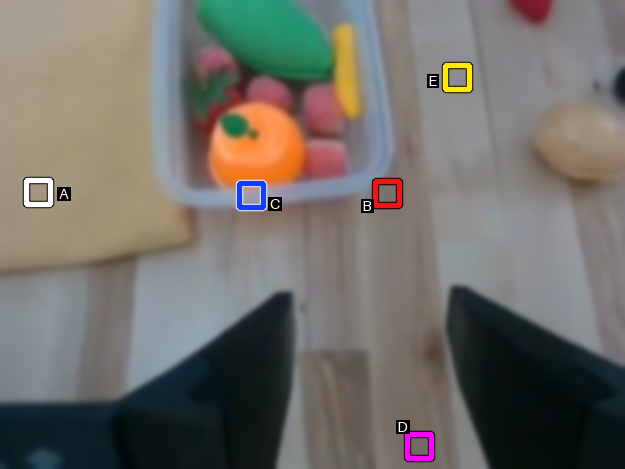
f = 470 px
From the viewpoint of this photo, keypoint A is 27.0 cm away.
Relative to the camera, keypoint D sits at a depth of 24.4 cm.
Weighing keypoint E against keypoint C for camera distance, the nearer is keypoint C.
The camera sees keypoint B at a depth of 28.7 cm.
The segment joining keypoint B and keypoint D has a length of 14.2 cm.
